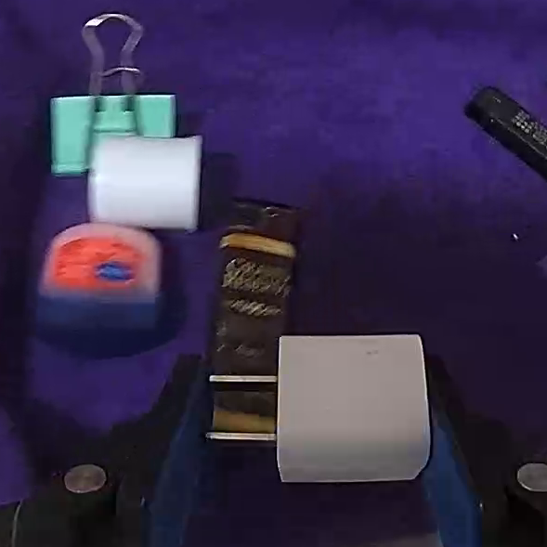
Prompt: Drawing a vertical line through the orange lid, how many of the black stick at (541,146) and the orange lid lie strictly to its right in the picture: one or none?
Response: One

Prompt: Hit the orange lid from its right side, as seen in the image: would it move toward the picture's middle?
Response: No

Prompt: Would the white charger cube at (351,405) need a longer hook than the black stick at (541,146) to pull it in to the camera?
Response: No

Prompt: If a robot that mixes up left and right were told to grab the one on the left in this view, which of the black stick at (541,146) or the white tape roll would it grab?
Response: The black stick

Prompt: If the goal is to get the purple towel at (366,98) farther from the photo's vertical midline, should I tap its right or left side?
Response: Left

